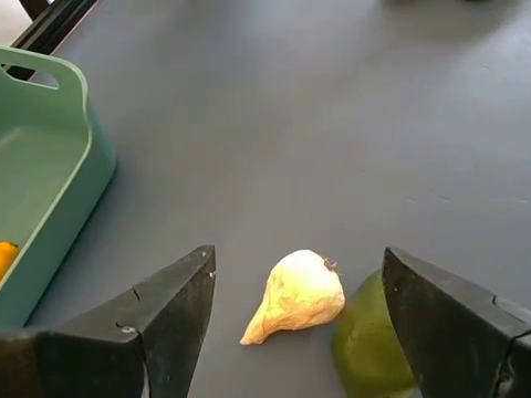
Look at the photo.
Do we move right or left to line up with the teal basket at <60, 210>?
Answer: left
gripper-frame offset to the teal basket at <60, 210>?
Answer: 13.5 cm left, 2.4 cm down, 10.7 cm forward
